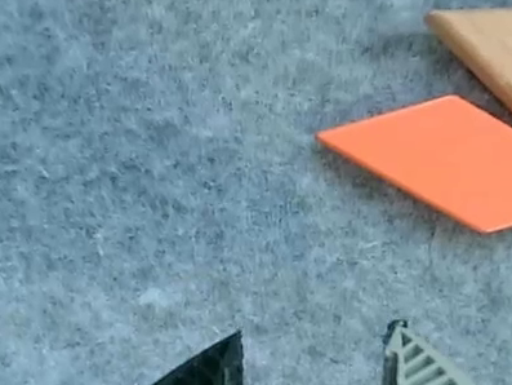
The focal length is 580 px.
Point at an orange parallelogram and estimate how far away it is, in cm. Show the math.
Pixel: (441, 149)
Edges: (441, 210), (494, 118)
Size in the image = √((494 − 441)² + (210 − 118)²) = 106 px
True size ≈ 2.5 cm
Depth = focal length × true size ÷ size in the image = 580 × 2.5 ÷ 106 = 13.7 cm
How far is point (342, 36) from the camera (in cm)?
14.5
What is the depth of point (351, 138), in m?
0.141
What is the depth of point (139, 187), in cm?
15.3
